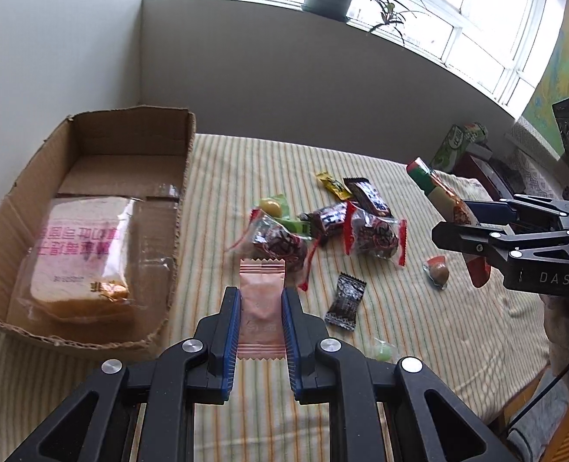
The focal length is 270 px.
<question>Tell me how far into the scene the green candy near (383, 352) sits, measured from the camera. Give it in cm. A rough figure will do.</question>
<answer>Roughly 19 centimeters</answer>
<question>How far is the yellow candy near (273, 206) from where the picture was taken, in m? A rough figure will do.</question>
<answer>Roughly 0.26 meters</answer>
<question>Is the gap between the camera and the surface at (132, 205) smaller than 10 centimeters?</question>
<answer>No</answer>
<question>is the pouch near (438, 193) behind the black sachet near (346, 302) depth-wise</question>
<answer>No</answer>
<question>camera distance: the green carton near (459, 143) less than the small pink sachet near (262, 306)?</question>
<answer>No</answer>
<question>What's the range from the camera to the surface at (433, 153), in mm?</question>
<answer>Roughly 949 millimeters</answer>
